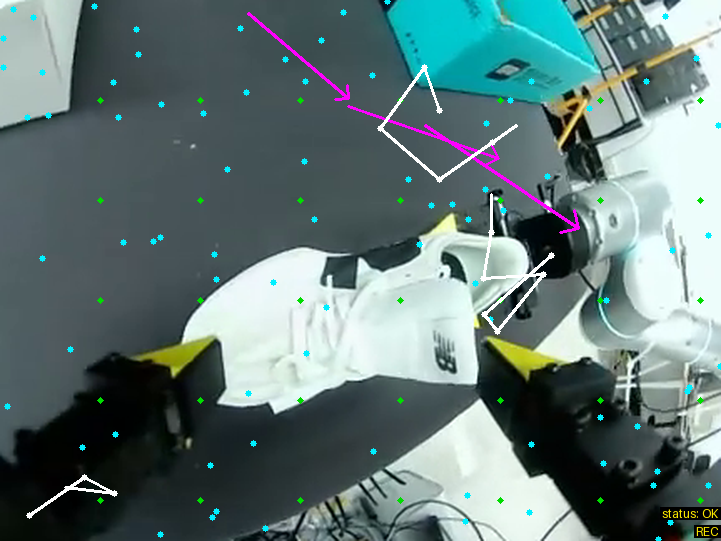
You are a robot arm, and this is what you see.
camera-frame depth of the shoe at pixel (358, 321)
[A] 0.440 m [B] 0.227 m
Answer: B
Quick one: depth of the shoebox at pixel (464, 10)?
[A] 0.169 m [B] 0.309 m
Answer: B
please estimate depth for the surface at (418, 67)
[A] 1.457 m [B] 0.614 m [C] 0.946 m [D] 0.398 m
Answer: D
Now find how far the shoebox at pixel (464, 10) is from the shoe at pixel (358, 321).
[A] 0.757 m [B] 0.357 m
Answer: B
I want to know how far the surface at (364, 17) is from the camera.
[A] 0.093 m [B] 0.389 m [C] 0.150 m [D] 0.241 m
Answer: B
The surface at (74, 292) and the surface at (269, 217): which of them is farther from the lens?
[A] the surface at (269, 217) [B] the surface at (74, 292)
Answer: A
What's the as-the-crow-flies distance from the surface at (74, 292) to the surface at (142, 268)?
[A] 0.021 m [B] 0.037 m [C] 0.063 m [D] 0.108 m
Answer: C
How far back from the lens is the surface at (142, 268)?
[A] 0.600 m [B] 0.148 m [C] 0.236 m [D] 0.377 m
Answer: C
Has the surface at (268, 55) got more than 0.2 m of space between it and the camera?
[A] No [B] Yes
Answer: B
